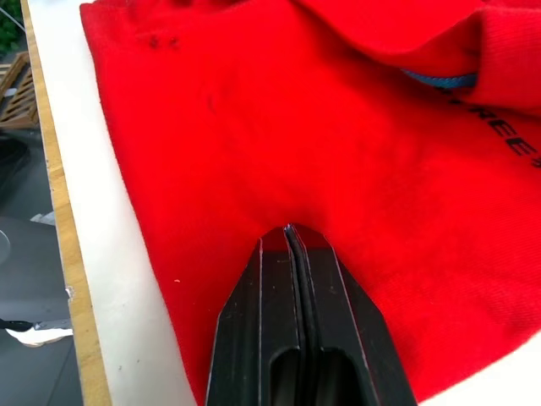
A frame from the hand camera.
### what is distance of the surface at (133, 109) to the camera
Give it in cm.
12.8 cm

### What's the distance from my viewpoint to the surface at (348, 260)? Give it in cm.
9.1 cm

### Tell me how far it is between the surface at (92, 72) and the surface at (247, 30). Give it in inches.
3.3 in

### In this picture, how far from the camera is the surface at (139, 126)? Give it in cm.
12.2 cm

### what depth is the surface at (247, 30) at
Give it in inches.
5.7 in

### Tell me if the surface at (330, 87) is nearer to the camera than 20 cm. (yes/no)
yes

